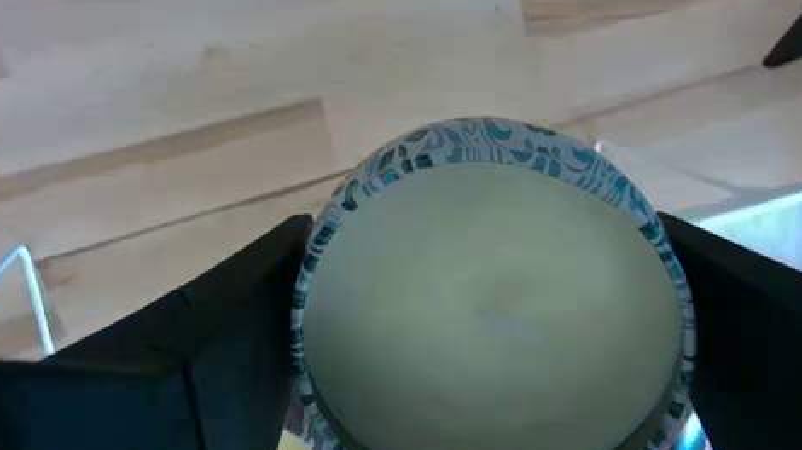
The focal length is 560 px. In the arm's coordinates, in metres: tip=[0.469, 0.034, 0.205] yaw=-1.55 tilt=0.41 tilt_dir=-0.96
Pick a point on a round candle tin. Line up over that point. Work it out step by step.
Round candle tin: at (492, 316)
Where the gripper would land: (490, 247)
Offset right in the image ≈ -0.009 m
Offset up in the image ≈ -0.003 m
Image right, in the arm's axes = (cos(yaw), sin(yaw)) = (cos(-1.55), sin(-1.55)) = (0.021, -1.000)
Image up, in the arm's axes = (-sin(yaw), cos(yaw)) = (1.000, 0.021)
Move = offset right × image right + offset up × image up = -0.009 × (0.021, -1.000) + (-0.003) × (1.000, 0.021) = (-0.003, 0.009) m
New position = tip + move = (0.469, 0.034) + (-0.003, 0.009) = (0.466, 0.043) m
Distance to move = √((-0.003)² + 0.009²) = 0.009 m
Lined up before moving (within 0.02 m)? 0.009 < 0.02, so yes
